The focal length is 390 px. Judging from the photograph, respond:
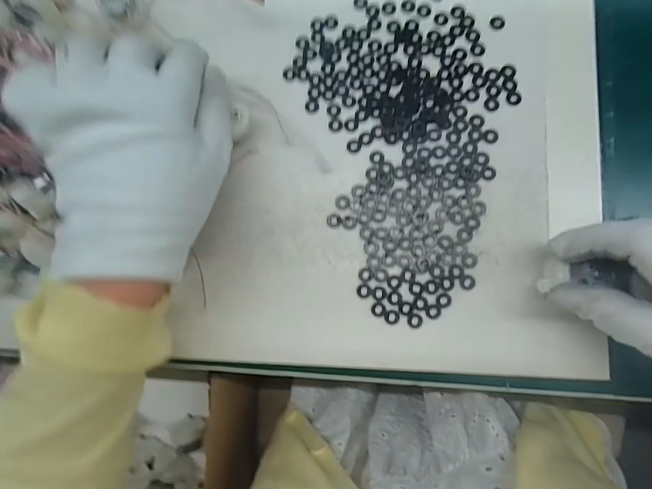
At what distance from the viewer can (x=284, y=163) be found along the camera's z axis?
281 millimetres

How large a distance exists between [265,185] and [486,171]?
0.510 feet

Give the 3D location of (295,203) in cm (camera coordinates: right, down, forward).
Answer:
(-2.2, -3.0, 27.8)

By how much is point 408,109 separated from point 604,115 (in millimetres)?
133

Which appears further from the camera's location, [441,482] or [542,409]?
[542,409]

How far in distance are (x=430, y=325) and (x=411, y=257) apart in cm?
4.7

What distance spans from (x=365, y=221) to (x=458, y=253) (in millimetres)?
66

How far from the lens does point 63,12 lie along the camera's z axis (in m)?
0.300

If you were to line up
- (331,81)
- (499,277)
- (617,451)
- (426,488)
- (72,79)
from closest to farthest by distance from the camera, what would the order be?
1. (72,79)
2. (426,488)
3. (499,277)
4. (331,81)
5. (617,451)

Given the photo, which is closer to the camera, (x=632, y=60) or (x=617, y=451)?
(x=632, y=60)

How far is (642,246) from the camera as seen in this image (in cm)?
18.8

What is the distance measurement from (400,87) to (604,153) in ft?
0.482

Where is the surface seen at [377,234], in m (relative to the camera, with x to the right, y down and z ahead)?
(0.036, -0.007, 0.267)

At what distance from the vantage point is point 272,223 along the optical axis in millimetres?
277

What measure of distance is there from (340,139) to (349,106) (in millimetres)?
25

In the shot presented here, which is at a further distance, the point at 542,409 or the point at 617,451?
the point at 617,451

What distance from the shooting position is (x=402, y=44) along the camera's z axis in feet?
0.919

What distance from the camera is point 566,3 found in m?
0.268

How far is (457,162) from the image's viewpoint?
26.6 cm

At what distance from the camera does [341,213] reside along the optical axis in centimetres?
27.2

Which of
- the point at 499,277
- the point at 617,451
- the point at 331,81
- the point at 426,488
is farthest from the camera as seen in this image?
the point at 617,451

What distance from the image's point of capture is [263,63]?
11.29 inches

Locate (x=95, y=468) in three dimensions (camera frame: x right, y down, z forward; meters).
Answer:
(-0.125, 0.122, 0.216)
